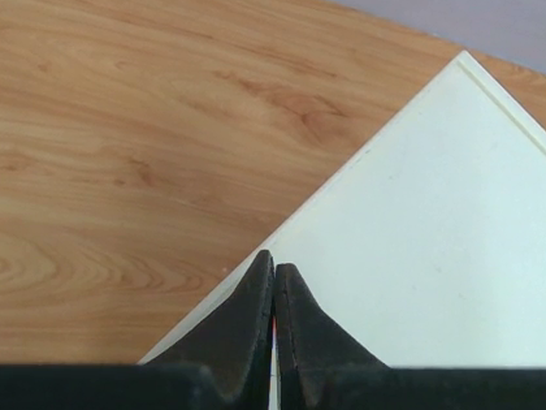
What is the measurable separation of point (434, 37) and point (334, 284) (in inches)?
20.22

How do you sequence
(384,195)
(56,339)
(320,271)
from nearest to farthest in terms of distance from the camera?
1. (320,271)
2. (384,195)
3. (56,339)

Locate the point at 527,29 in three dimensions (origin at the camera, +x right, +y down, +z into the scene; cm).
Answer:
(27.8, -19.2, 60.5)

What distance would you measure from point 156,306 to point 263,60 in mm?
249

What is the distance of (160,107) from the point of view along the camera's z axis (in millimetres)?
462

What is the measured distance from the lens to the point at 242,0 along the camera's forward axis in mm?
538

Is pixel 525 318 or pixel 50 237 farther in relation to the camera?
pixel 50 237

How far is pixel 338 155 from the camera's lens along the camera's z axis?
1.667ft

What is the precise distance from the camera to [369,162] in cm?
20.3

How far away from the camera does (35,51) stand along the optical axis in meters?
0.441

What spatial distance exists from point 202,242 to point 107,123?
12.0cm

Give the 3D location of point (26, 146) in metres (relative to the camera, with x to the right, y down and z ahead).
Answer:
(-0.179, -0.043, 0.409)

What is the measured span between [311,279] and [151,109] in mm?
317

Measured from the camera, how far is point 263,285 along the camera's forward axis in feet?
0.393

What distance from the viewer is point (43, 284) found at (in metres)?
0.377

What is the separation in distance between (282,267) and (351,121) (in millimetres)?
409

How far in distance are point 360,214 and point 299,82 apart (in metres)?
0.351

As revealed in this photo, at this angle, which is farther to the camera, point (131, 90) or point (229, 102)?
point (229, 102)

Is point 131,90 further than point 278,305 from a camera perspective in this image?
Yes

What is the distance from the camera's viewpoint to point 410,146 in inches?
8.40

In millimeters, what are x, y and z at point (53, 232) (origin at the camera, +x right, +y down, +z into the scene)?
(-153, 19, 393)

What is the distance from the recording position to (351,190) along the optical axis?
0.642 feet

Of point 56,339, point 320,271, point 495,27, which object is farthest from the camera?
point 495,27
